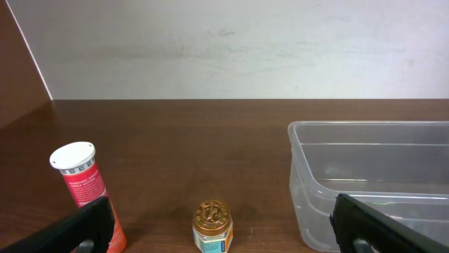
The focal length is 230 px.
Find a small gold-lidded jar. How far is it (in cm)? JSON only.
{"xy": [212, 220], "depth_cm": 23.7}
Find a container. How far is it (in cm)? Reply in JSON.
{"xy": [377, 161], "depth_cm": 31.5}
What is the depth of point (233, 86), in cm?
63.3
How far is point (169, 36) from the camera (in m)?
0.581
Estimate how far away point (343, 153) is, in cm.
31.1
